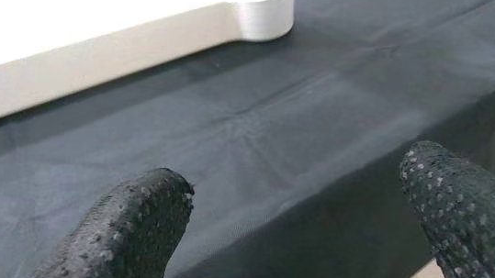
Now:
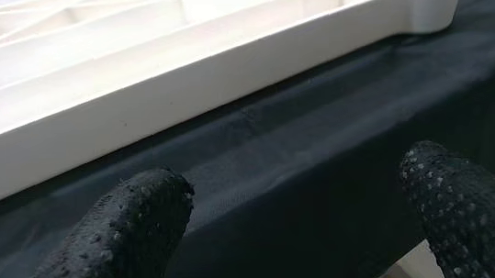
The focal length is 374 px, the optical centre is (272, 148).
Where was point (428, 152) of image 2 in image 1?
on the gripper
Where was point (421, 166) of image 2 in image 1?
on the gripper
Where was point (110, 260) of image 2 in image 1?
on the gripper
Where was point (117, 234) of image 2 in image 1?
on the gripper
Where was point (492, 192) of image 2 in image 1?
on the gripper
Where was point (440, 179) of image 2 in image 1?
on the gripper
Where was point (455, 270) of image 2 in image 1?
on the gripper
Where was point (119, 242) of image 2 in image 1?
on the gripper
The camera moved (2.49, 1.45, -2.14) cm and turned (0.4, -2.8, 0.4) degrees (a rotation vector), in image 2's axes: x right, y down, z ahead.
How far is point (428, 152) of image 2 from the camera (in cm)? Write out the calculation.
Same point in image 1: it moves with the camera, so can't triangulate
Depth: about 9.0 cm
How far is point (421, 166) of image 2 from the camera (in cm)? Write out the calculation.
Same point in image 1: it moves with the camera, so can't triangulate
Depth: about 8.9 cm
